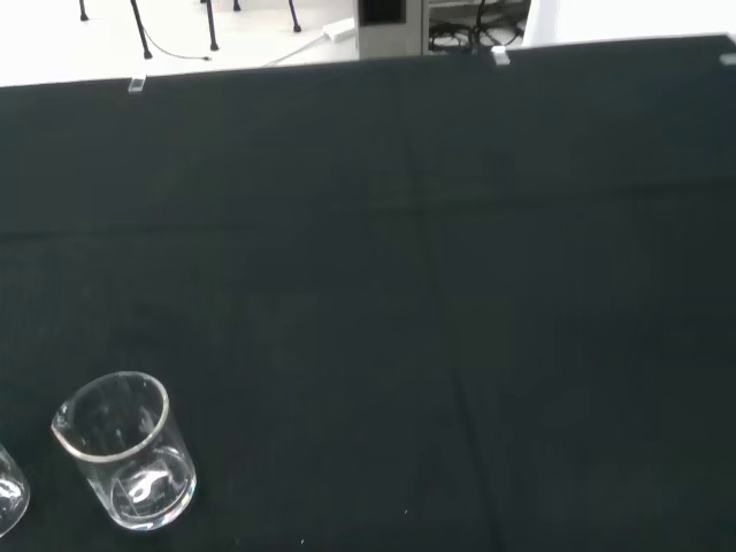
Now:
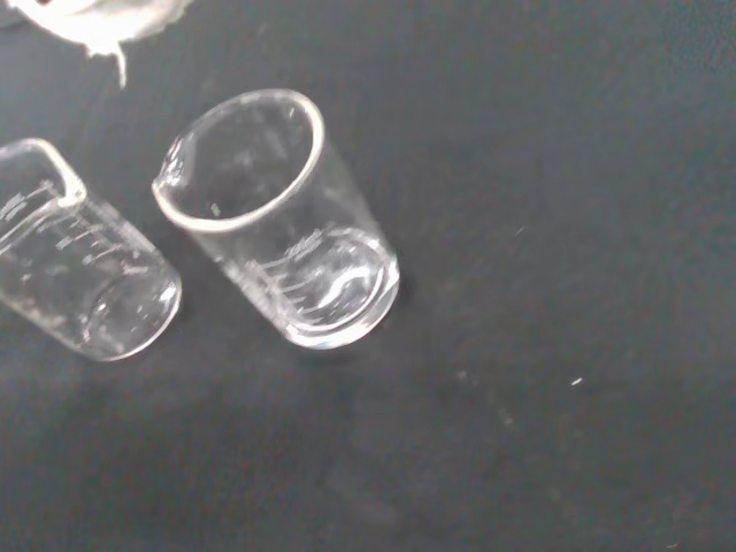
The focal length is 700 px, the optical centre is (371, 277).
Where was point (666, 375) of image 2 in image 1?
[348, 536]
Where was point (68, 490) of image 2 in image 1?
out of view
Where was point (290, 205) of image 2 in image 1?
[146, 445]
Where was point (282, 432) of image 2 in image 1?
out of view
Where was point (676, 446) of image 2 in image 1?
out of view
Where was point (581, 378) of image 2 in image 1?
[304, 541]
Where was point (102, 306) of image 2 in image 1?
out of view
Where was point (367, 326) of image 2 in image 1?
[175, 514]
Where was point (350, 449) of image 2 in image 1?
out of view
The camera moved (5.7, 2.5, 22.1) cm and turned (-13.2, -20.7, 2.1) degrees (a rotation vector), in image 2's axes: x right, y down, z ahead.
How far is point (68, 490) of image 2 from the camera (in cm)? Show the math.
Same point in image 1: out of view, so can't triangulate
Estimated depth: about 32.1 cm
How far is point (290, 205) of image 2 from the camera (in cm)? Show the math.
Same point in image 1: (146, 445)
Lens distortion: small
Corrected for the turn = (146, 445) rotated by (13.2, 20.7, -2.1) degrees = (413, 278)
Shift in x = 413 - 290 = 123 px
Pixels from centre = 413 - 371 = 42 px
Depth = (focal length * move right - pixels from centre * move ahead) / shift = (700 * 5.7 - 42 * 22.1) / 123 = (3990 - 928.2) / 123 = 3061.8 / 123 = 24.9 cm
